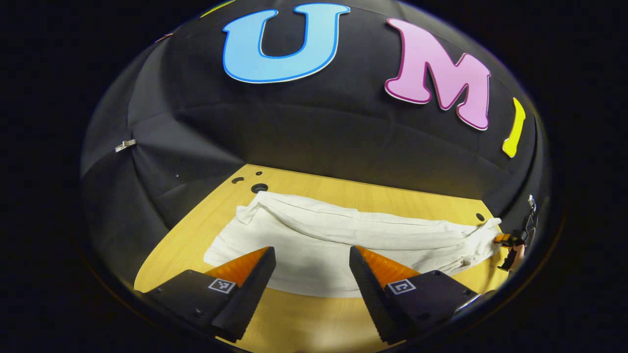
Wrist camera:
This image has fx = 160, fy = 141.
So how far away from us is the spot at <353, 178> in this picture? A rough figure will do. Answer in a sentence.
The spot at <353, 178> has a depth from the camera of 514 millimeters.
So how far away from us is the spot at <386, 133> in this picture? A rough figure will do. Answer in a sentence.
The spot at <386, 133> has a depth from the camera of 349 millimeters.
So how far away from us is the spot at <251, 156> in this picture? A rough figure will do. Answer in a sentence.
The spot at <251, 156> has a depth from the camera of 531 millimeters.
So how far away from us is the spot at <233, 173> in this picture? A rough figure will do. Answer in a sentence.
The spot at <233, 173> has a depth from the camera of 545 millimeters.
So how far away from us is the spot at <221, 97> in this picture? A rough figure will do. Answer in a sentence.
The spot at <221, 97> has a depth from the camera of 334 millimeters.
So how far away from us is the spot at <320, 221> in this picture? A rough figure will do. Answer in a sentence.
The spot at <320, 221> has a depth from the camera of 355 millimeters.
